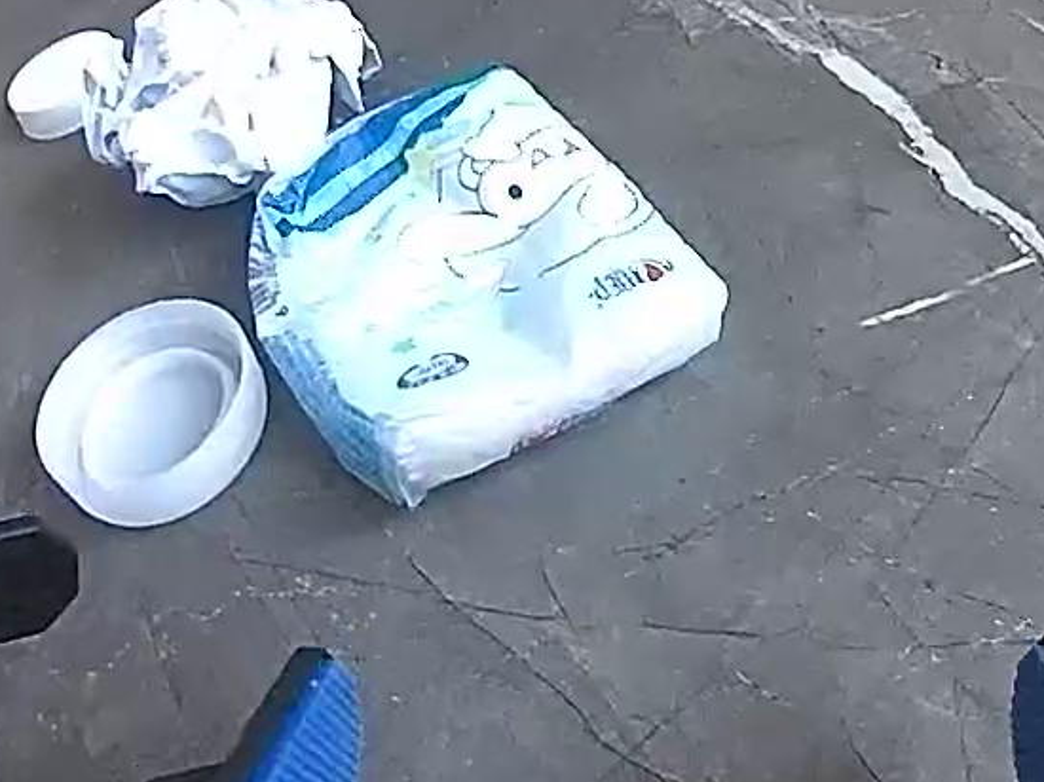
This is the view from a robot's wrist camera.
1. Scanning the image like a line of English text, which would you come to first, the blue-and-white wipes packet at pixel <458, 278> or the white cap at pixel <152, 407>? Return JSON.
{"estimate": "the white cap"}
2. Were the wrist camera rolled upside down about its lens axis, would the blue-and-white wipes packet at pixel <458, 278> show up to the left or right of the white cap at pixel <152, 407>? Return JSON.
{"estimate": "left"}
